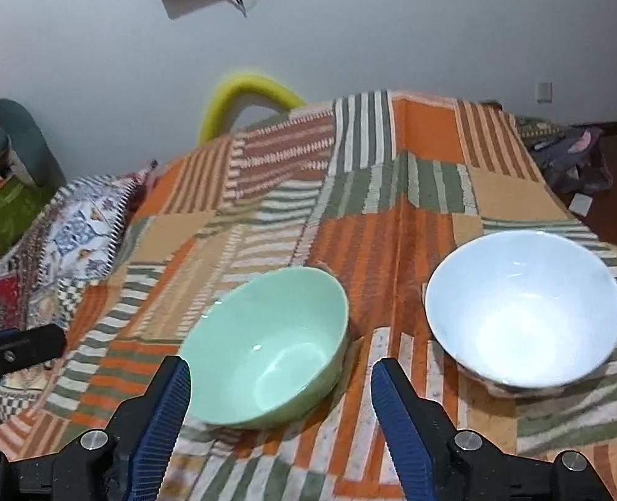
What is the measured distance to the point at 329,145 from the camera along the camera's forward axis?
0.60 meters

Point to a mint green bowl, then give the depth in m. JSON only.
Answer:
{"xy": [268, 349], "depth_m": 0.310}

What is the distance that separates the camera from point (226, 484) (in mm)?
212

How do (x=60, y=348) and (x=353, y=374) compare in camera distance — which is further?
(x=353, y=374)

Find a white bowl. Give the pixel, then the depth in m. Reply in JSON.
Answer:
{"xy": [524, 309], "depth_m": 0.262}

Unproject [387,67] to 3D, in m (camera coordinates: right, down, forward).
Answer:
(0.306, -0.694, 1.312)

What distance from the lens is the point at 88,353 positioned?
15.26 inches

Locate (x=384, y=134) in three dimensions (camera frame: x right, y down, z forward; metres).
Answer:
(0.120, -0.181, 0.570)

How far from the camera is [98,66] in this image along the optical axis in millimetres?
1205

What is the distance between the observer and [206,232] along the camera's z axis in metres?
0.54

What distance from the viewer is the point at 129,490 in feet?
0.20

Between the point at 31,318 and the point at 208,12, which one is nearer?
the point at 31,318

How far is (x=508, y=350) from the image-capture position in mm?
246

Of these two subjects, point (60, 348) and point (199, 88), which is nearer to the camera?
point (60, 348)

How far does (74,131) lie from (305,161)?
1.29 m

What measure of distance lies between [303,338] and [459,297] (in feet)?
0.42

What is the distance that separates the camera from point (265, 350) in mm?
310

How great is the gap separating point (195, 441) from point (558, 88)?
184.9 cm

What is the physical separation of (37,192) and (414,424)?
1730 millimetres
